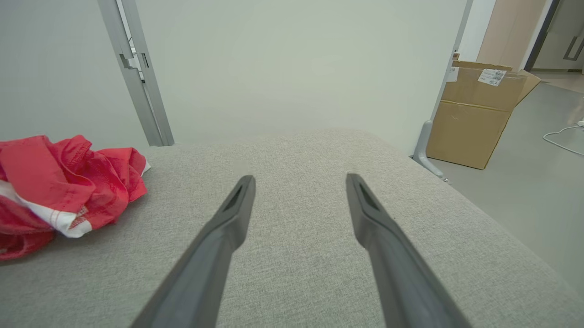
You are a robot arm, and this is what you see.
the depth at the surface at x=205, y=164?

Approximately 35.6 cm

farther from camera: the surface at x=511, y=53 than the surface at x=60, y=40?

Yep

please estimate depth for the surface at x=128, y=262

Approximately 20.6 cm

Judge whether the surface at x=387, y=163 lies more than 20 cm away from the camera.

Yep

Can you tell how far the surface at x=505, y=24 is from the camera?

Approximately 264.1 cm

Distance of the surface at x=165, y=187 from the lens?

Approximately 29.9 cm

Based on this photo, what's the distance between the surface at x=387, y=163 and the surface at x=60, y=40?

Approximately 80.0 cm

